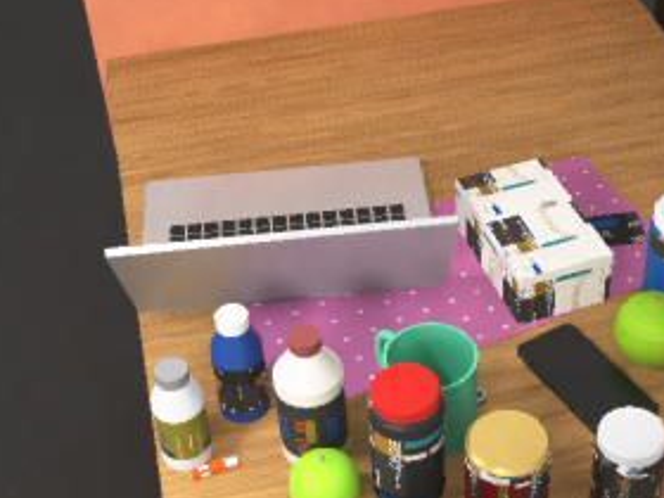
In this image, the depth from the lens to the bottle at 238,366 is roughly 1.24 m.
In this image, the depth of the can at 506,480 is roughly 1.08 m.
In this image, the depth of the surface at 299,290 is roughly 1.39 m.
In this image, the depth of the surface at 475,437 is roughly 1.11 m.
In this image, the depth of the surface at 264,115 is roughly 1.68 m.
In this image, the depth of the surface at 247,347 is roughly 1.23 m.
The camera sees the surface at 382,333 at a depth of 1.26 m.
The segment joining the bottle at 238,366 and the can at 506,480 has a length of 0.29 m.
